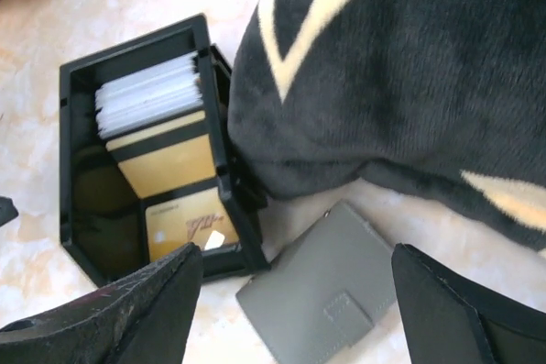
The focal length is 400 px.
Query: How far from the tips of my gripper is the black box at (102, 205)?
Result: 19.9 centimetres
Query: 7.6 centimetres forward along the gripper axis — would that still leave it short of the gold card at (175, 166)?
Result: yes
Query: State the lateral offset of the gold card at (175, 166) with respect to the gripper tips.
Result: left: 10.3 centimetres
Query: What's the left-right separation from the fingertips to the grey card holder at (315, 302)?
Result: right: 0.8 centimetres
